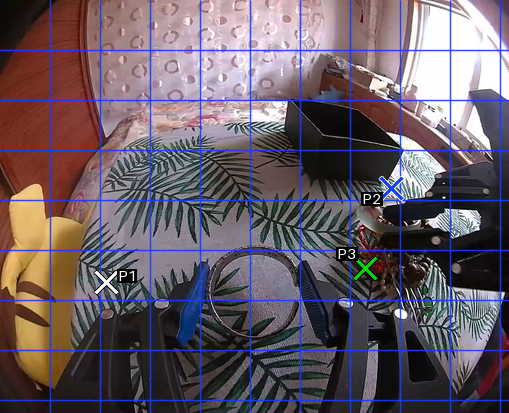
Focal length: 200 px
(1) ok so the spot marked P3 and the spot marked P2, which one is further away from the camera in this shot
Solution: Farther: the spot marked P2
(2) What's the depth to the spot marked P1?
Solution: About 4.8 inches.
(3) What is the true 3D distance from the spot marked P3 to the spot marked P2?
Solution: They're about 5.9 inches apart.
